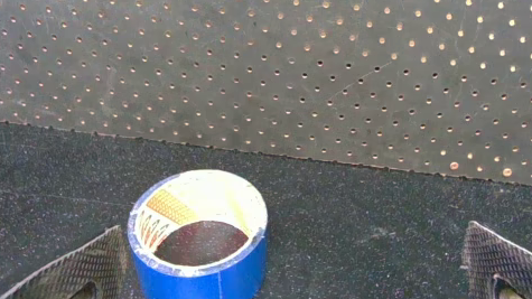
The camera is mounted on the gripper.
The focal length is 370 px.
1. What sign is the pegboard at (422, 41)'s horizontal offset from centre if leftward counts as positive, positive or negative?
negative
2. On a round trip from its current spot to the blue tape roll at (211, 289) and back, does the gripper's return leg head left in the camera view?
no
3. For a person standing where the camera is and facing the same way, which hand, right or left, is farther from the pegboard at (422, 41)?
left
